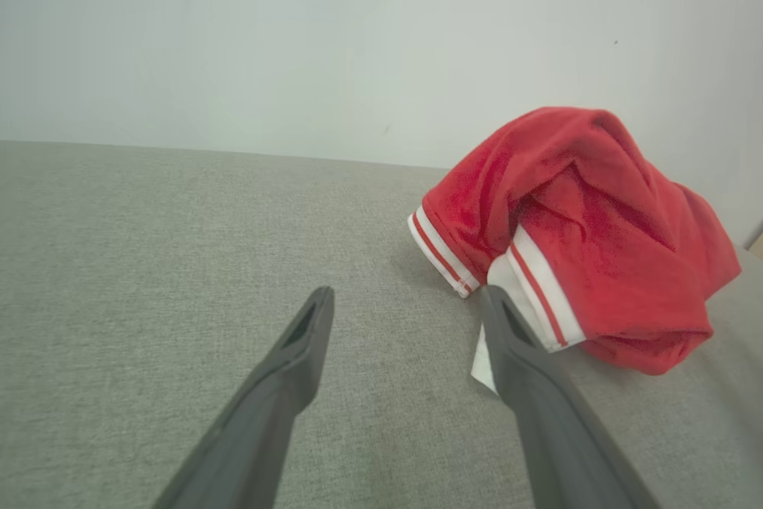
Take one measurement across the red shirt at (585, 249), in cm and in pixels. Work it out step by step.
True span: about 16.4 cm
Edge pixels: (476, 147), (691, 350)
Span in pixels = sqrt((691 - 476)^2 + (350 - 147)^2) = 296 px
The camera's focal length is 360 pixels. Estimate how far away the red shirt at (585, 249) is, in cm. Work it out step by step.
Distance = focal length * true span / span in pixels = 360 * 16.4 / 296 = 19.9 cm
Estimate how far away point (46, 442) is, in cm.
13.4
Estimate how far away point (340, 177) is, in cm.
36.2
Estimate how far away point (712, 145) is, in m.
0.823
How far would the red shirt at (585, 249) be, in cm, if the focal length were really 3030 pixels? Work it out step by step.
Distance = focal length * true span / span in pixels = 3030 * 16.4 / 296 = 167.9 cm
